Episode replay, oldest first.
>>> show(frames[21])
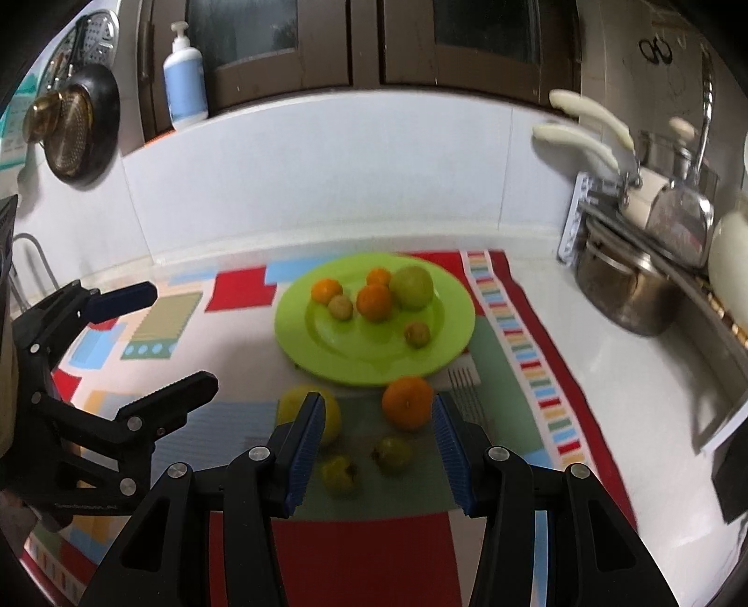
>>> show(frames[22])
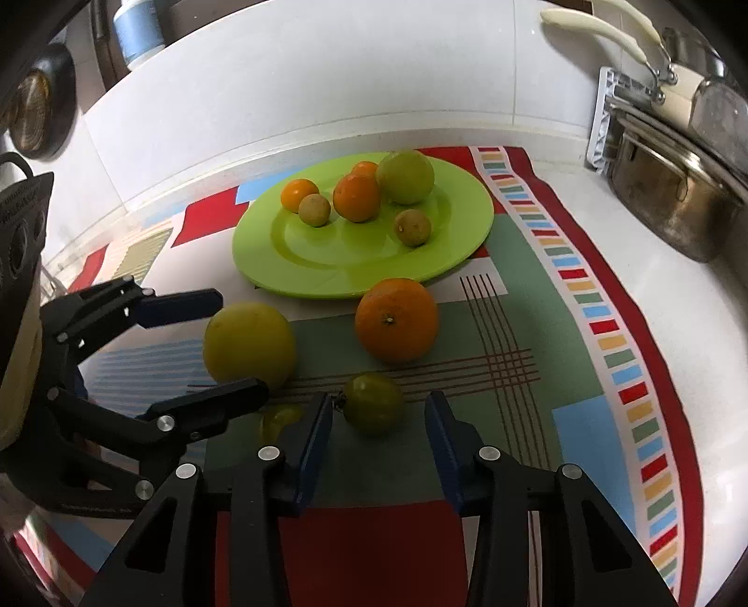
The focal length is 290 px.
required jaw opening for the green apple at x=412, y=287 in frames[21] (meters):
0.047
